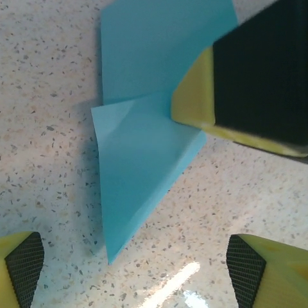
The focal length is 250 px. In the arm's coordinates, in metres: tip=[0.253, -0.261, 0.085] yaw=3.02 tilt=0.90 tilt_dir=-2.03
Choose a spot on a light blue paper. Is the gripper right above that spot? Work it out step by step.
Light blue paper: at (138, 173)
Spot straight below the gripper: (90, 246)
Gap right in the picture ≈ 0.017 m
Gap up in the picture ≈ 0.039 m
Picture right, in the arm's axes = (cos(yaw), sin(yaw)) = (cos(3.02), sin(3.02)) = (-0.993, 0.121)
Picture up, in the arm's axes = (-sin(yaw), cos(yaw)) = (-0.121, -0.993)
Move = gap right * picture right + gap up * picture up = 0.017 * (-0.993, 0.121) + 0.039 * (-0.121, -0.993) = (-0.022, -0.037) m
Target = tip + move = (0.253, -0.261) + (-0.022, -0.037) = (0.231, -0.298) m
Length of the move = sqrt((-0.022)^2 + (-0.037)^2) = 0.043 m
Lined up (within 0.02 m)? 0.043 >= 0.02, so no
